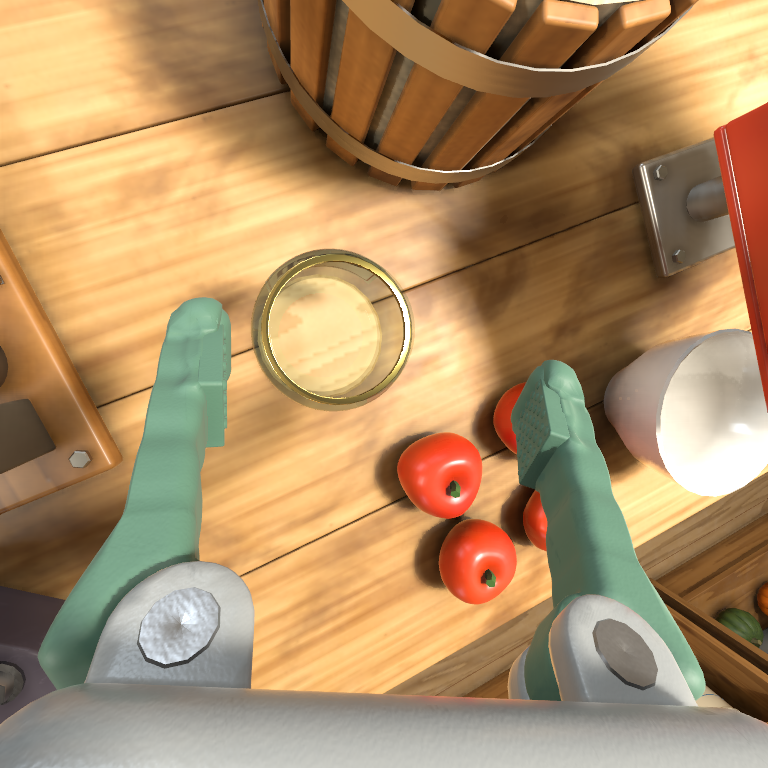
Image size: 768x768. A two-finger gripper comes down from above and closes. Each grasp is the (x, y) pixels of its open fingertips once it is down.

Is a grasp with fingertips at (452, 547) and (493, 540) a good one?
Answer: No

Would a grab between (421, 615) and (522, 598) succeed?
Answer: No

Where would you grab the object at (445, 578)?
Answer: [[433, 592], [510, 519]]

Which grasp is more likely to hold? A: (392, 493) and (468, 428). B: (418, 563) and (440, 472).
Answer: A

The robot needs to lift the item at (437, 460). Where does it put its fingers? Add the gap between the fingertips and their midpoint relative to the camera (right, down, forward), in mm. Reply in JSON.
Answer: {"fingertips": [[401, 511], [472, 427]], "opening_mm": 84, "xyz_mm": [41, 64, 295]}

